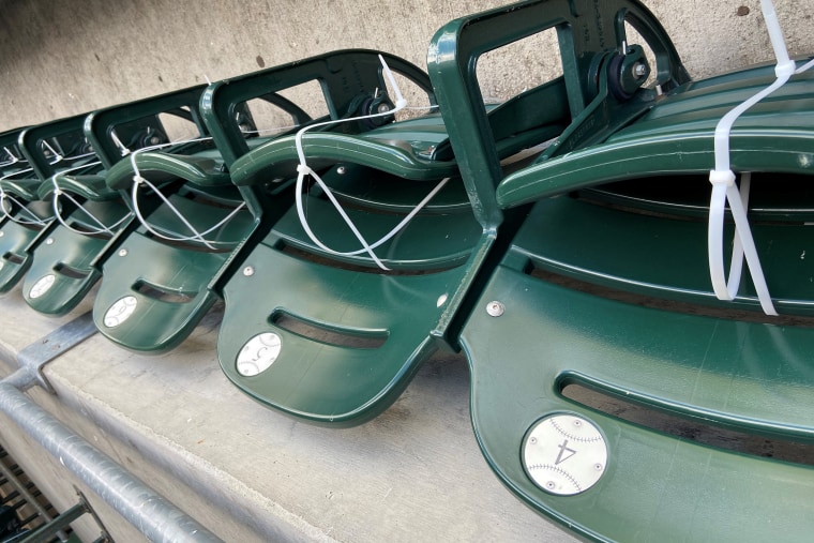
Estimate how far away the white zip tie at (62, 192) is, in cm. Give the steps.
Opposite edges: (53, 175), (113, 235)
Actual size ≈ 30.5 cm
Size in the image = sqrt((113 - 53)^2 + (235 - 175)^2) = 85 px
Focal length ≈ 600 px
Distance = focal length * actual size / size in the image = 600 * 30.5 / 85 = 215.3 cm
